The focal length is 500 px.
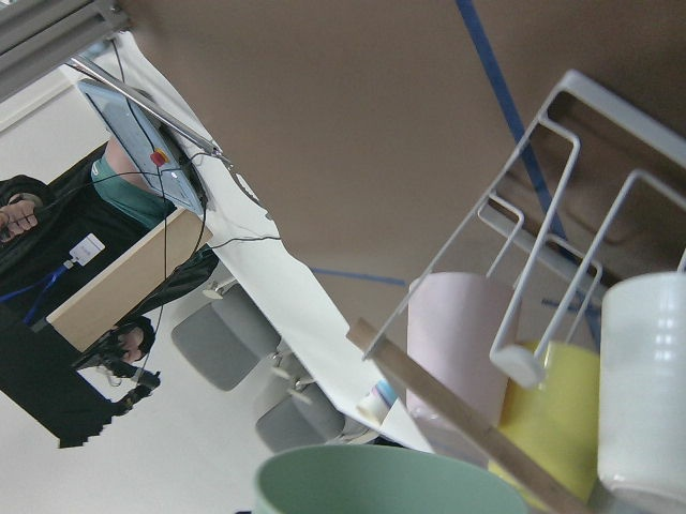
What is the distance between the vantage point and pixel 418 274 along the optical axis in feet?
1.713

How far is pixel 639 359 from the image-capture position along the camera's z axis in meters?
0.208

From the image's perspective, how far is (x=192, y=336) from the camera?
2.457 meters

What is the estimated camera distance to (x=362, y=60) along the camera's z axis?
1.190 feet

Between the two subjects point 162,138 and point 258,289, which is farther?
point 258,289

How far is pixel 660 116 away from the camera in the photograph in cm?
25.5

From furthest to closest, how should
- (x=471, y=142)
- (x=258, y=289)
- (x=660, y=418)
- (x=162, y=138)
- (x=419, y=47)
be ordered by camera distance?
(x=258, y=289) > (x=162, y=138) > (x=471, y=142) > (x=419, y=47) > (x=660, y=418)

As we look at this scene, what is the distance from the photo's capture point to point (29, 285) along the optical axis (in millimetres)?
1329

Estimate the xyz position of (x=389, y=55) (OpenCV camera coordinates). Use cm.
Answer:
(3.2, -14.1, 34.3)

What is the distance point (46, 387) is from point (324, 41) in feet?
3.336

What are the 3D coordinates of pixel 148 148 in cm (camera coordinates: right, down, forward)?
(-39.5, -22.7, 101.0)

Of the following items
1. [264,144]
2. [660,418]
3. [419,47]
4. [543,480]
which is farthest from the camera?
[264,144]

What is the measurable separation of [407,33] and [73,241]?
52.64 inches

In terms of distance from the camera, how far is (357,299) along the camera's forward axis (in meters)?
0.669

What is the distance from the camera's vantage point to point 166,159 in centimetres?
97.6

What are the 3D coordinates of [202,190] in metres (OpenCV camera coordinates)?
(-0.300, -0.149, 1.058)

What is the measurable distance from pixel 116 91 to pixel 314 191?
574 millimetres

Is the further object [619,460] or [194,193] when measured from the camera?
[194,193]

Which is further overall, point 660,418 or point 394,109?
point 394,109

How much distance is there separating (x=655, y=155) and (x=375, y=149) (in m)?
0.212

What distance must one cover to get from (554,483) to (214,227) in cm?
105.9

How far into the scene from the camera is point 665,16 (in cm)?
22.4

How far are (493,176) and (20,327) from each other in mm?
1038
